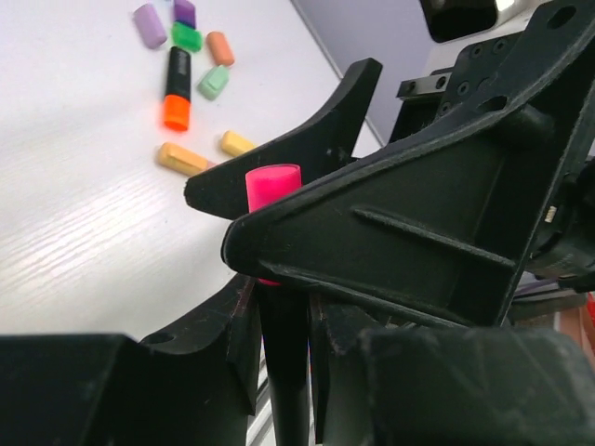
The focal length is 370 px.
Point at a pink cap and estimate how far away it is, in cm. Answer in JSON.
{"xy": [270, 183], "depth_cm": 10.3}
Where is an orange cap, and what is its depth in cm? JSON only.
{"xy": [177, 107], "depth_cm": 37.1}
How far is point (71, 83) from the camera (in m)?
0.32
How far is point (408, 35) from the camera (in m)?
0.61
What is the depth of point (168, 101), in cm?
37.1
